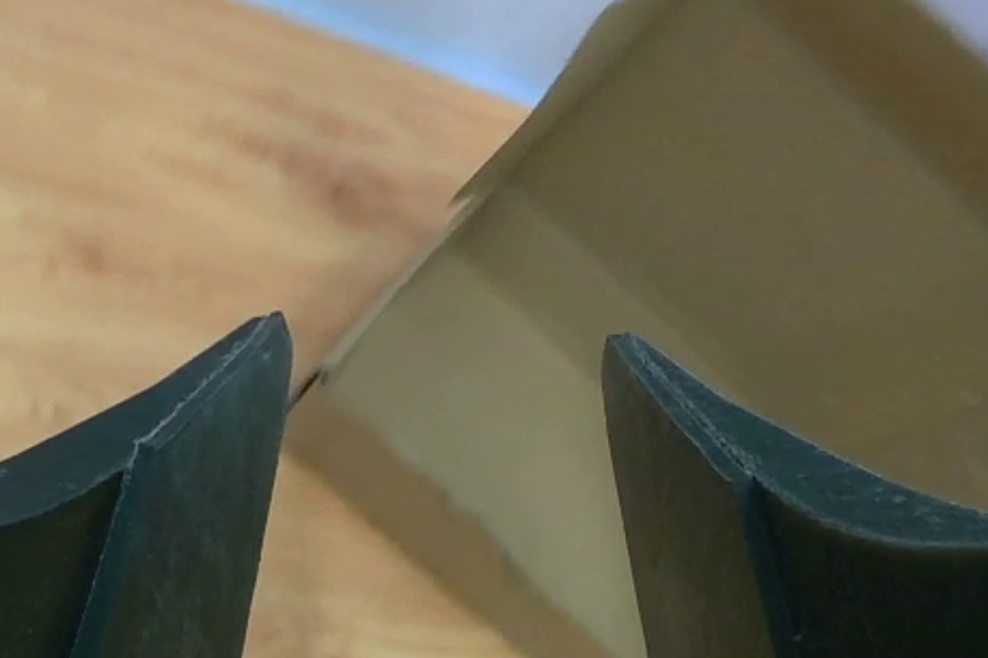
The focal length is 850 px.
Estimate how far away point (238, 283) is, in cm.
44.5
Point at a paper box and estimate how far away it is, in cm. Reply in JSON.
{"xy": [771, 175], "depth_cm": 39.0}
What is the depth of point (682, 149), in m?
0.406
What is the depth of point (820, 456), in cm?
9.1
